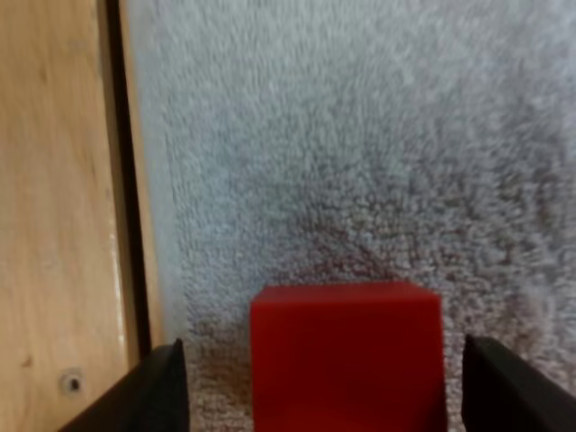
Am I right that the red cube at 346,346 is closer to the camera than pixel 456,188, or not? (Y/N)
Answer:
Y.
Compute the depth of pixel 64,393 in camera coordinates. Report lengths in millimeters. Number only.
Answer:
151
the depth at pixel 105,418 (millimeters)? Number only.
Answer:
82
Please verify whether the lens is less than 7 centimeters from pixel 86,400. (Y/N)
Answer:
N.
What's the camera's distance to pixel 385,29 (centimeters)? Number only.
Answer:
15.1
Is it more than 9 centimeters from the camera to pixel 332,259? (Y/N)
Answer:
Y.
